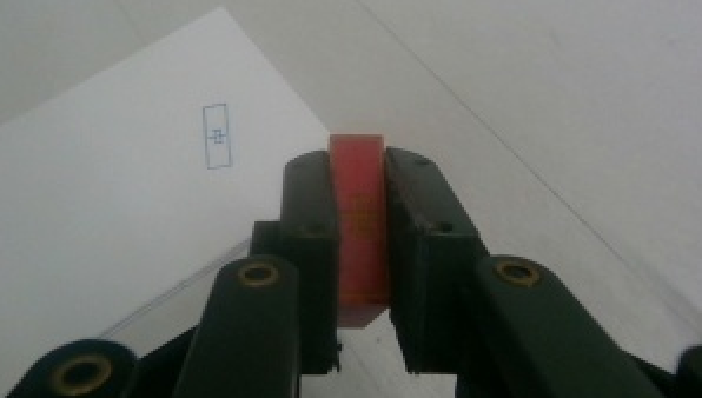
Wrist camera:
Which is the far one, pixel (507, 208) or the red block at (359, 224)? pixel (507, 208)
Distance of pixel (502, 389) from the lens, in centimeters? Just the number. 6.6
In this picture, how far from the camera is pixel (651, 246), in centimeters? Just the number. 18.2
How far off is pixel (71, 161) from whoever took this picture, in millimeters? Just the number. 198
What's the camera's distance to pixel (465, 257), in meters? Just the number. 0.078
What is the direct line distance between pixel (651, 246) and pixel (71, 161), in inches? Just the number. 8.5
